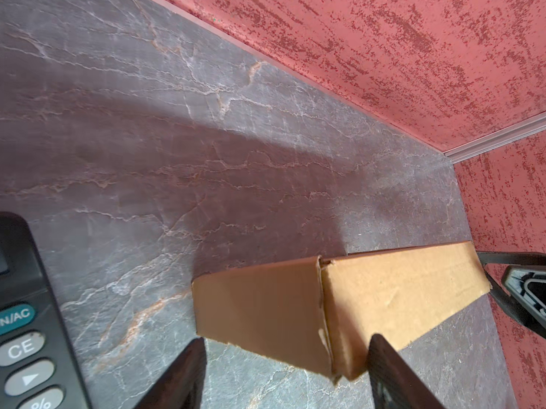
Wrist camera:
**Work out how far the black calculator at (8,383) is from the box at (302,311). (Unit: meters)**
0.140 m

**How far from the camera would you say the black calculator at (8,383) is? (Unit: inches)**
4.5 in

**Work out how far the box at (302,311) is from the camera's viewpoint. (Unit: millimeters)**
105 mm

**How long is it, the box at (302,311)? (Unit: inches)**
7.6 in

